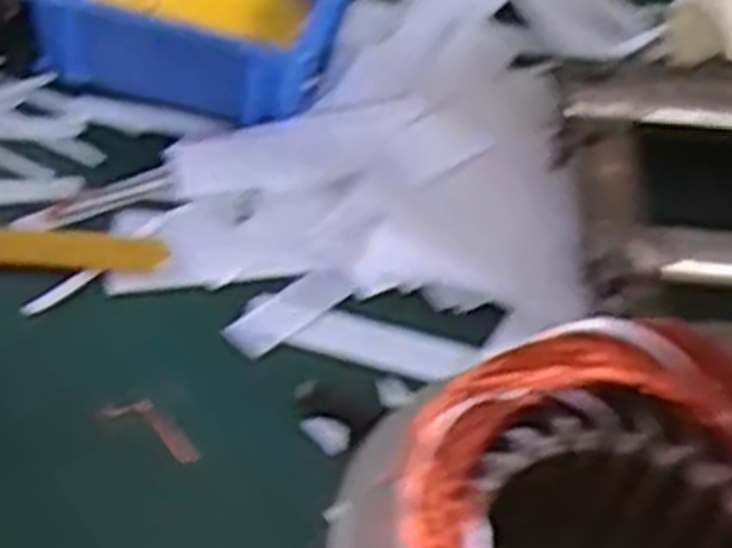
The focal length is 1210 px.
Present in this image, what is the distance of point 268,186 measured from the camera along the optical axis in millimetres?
590

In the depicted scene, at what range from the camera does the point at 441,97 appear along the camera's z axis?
638mm

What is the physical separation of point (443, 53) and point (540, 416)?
1.150ft

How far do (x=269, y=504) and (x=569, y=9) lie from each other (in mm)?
361

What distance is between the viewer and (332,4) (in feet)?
2.096

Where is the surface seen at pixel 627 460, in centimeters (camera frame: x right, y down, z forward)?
(7.7, 5.6, 36.8)

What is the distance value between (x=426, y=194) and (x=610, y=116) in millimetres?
92

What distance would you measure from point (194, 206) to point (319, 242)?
64 mm

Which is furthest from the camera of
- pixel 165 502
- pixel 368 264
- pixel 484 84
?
pixel 484 84

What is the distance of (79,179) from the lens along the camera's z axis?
58.6 centimetres

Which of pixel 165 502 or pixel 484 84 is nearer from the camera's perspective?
pixel 165 502

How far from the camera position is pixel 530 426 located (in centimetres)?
35.4

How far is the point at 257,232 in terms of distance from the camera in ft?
1.879

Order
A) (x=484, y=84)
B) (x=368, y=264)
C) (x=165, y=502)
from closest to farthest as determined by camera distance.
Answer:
(x=165, y=502), (x=368, y=264), (x=484, y=84)

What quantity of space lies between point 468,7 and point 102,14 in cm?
21.9

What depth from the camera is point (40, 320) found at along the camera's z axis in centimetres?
52.1

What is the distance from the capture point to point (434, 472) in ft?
1.011

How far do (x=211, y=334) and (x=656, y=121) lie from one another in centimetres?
22.9

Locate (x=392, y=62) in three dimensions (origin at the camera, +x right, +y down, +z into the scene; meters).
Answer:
(0.013, -0.111, 0.654)

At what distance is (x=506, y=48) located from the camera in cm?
68.4

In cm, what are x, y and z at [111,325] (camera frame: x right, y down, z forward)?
(-11.2, 2.3, 52.5)

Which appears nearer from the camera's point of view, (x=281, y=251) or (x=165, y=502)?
(x=165, y=502)
